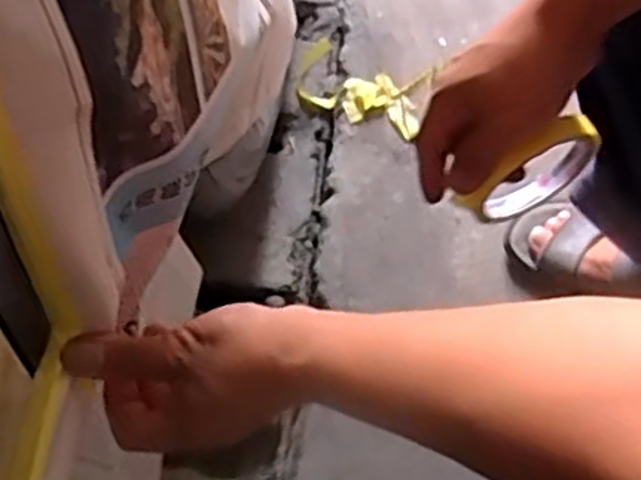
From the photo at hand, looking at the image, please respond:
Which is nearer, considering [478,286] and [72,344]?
[72,344]

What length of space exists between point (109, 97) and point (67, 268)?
89mm

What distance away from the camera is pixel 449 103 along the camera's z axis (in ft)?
1.570

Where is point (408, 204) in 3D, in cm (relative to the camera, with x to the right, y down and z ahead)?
(9.6, -3.8, 92.1)

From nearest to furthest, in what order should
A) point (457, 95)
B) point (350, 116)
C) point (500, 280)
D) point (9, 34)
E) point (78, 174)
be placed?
point (9, 34) < point (78, 174) < point (457, 95) < point (500, 280) < point (350, 116)

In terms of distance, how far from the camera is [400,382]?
365 mm

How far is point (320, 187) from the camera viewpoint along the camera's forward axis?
0.972 meters

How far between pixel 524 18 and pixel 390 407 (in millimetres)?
213

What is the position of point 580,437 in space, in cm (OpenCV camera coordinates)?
(9.6, 7.3, 30.1)

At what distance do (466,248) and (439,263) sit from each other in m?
0.032

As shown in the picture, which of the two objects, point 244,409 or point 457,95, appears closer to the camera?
point 244,409

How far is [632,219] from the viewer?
2.097 ft

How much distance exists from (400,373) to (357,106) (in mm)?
638

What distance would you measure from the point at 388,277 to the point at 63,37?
0.604 meters

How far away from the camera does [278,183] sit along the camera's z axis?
0.990 meters

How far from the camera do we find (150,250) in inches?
18.60

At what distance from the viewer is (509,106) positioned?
1.503ft

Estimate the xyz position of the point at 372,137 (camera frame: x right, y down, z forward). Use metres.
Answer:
(0.060, -0.113, 0.952)

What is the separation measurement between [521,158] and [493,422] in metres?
0.200

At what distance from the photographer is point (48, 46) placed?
1.038 feet

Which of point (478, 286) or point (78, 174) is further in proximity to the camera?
point (478, 286)

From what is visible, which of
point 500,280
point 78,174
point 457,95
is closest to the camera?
point 78,174

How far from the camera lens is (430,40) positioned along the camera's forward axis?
1006 millimetres
